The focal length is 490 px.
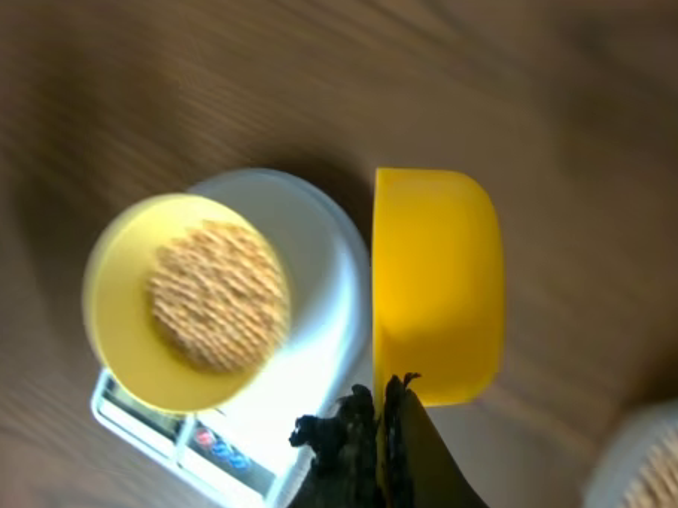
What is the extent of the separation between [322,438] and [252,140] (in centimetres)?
29.2

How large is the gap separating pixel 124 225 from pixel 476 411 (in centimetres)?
24.0

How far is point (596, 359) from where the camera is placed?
289 mm

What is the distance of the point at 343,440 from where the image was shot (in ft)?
0.253

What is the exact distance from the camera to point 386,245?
0.348ft

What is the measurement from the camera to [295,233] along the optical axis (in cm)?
29.4

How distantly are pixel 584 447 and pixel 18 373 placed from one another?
418 millimetres

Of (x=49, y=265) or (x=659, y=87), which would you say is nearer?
(x=659, y=87)

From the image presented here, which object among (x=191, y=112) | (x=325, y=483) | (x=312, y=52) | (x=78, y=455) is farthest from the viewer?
(x=78, y=455)

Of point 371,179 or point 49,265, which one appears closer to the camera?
point 371,179

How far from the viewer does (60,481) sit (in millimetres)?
382

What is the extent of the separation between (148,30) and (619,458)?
1.333 ft

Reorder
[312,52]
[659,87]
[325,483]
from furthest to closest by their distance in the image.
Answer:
1. [312,52]
2. [659,87]
3. [325,483]

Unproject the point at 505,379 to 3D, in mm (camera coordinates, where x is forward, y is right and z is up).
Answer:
(302, 107, -80)

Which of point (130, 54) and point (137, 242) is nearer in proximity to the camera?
point (137, 242)

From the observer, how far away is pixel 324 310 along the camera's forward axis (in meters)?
0.291

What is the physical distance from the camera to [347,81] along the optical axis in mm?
327

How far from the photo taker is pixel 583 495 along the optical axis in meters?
0.291

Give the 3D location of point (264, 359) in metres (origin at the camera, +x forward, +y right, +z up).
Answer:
(0.293, -0.044, -0.064)

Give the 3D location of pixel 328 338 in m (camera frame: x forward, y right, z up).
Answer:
(0.291, -0.006, -0.051)

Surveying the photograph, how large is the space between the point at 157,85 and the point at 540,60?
0.267 metres

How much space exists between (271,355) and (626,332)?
216 mm

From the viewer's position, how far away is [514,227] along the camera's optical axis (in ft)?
0.987
